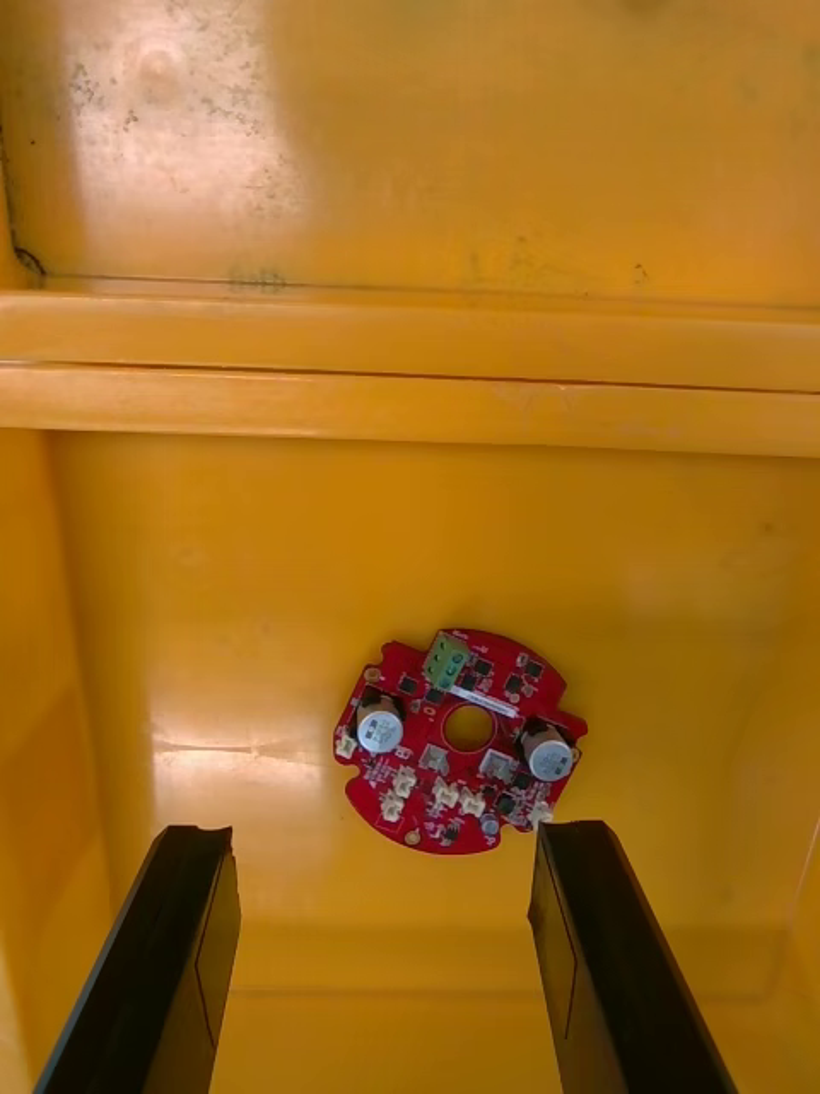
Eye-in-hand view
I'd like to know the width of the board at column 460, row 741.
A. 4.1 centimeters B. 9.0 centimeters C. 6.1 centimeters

B

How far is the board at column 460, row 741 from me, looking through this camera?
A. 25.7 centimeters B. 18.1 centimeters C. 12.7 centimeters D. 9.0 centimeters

A

